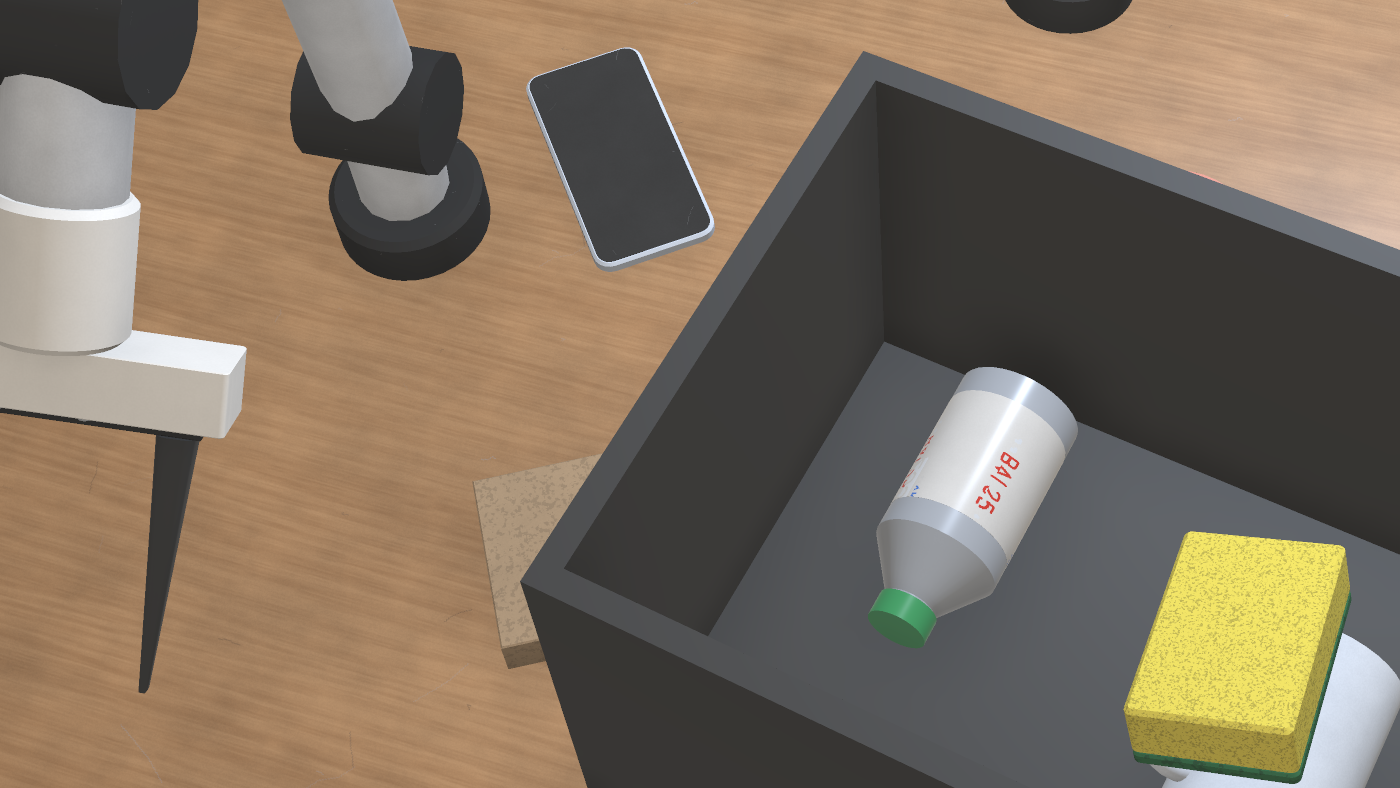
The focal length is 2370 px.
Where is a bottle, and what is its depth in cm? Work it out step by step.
Pixel: (968, 500)
Edge pixels: (889, 639), (1035, 382)
Apparent size = √((1035 - 889)² + (639 - 382)²) = 296 px
Real size ≈ 14.4 cm
Distance = focal length · real size / apparent size = 2370 · 14.4 / 296 = 115.3 cm
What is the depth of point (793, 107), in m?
1.336
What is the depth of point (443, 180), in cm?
127.4
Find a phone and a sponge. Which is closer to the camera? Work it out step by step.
Phone: pixel (619, 159), depth ≈ 131.7 cm
Sponge: pixel (1240, 656), depth ≈ 99.3 cm
Depths: 99.3 < 131.7
Answer: sponge
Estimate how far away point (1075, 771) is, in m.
1.113
